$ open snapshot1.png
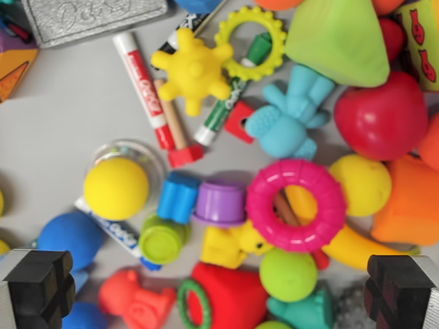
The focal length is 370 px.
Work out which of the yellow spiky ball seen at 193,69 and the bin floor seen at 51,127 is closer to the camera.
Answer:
the yellow spiky ball
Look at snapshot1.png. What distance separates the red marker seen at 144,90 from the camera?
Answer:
366 millimetres
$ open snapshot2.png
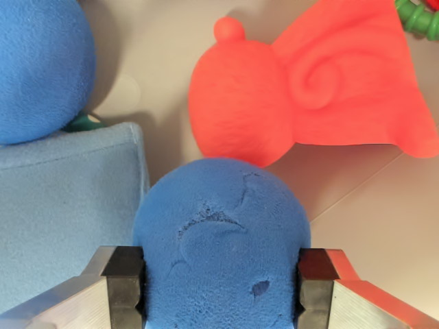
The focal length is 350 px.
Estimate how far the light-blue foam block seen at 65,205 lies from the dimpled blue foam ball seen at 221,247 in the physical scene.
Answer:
61 millimetres
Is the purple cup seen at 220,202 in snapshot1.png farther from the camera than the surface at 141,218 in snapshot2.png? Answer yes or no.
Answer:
yes
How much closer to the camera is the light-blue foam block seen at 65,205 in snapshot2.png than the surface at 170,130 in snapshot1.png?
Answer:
262 millimetres
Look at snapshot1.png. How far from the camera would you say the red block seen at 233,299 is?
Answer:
394 millimetres
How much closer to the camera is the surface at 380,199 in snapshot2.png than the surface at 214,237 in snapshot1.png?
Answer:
257 millimetres
